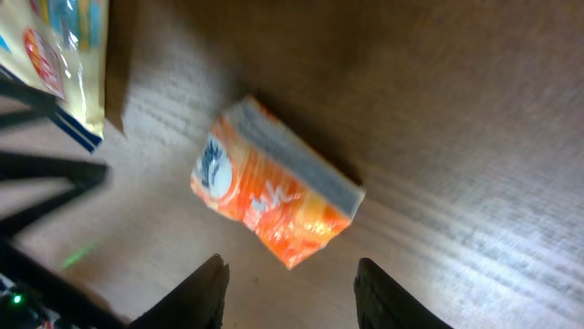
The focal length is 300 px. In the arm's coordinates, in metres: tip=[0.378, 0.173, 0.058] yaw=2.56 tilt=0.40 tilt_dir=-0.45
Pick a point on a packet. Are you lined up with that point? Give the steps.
Packet: pixel (265, 181)
Where the gripper would land: (322, 211)
Gap right in the image ≈ -0.025 m
Gap up in the image ≈ 0.010 m
Image right, in the arm's axes = (cos(yaw), sin(yaw)) = (cos(2.56), sin(2.56)) = (-0.836, 0.549)
Image up, in the arm's axes = (-sin(yaw), cos(yaw)) = (-0.549, -0.836)
Move = gap right × image right + gap up × image up = -0.025 × (-0.836, 0.549) + 0.010 × (-0.549, -0.836) = (0.015, -0.022) m
New position = tip + move = (0.378, 0.173) + (0.015, -0.022) = (0.393, 0.151) m
Length of the move = √(0.015² + (-0.022)²) = 0.027 m
Lined up (within 0.02 m)? 0.027 ≥ 0.02, so no
